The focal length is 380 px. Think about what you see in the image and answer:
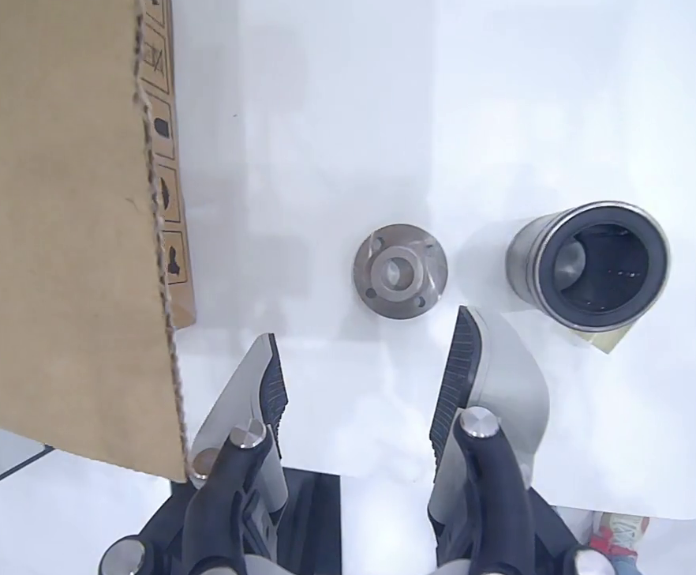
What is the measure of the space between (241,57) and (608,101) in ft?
0.71

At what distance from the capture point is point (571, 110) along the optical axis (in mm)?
203

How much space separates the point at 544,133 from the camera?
207mm

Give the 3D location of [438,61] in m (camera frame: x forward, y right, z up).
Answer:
(0.216, 0.051, 0.127)

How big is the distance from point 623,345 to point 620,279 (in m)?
0.07

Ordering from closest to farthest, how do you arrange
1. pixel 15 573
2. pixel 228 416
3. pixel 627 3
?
1. pixel 228 416
2. pixel 627 3
3. pixel 15 573

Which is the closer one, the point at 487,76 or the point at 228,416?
the point at 228,416

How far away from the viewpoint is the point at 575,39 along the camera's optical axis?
7.77 inches

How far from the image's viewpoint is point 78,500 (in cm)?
114.7

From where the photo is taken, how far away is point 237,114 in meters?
0.25

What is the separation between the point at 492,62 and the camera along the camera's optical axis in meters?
0.21

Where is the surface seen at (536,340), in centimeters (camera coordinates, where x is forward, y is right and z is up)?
(22.1, 11.2, -3.3)

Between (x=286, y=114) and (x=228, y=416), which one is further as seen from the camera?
(x=286, y=114)

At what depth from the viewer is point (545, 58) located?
0.20 metres

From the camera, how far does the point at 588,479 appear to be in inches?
8.68

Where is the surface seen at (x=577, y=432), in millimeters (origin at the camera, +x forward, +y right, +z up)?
(220, 140, -90)

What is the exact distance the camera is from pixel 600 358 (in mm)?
213

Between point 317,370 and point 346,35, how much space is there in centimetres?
20.8

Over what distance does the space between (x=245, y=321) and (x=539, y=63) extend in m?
0.24

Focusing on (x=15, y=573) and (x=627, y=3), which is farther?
(x=15, y=573)

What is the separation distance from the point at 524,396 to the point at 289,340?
0.625 feet

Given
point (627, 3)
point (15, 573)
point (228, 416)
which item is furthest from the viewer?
point (15, 573)

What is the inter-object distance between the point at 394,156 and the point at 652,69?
0.470 ft
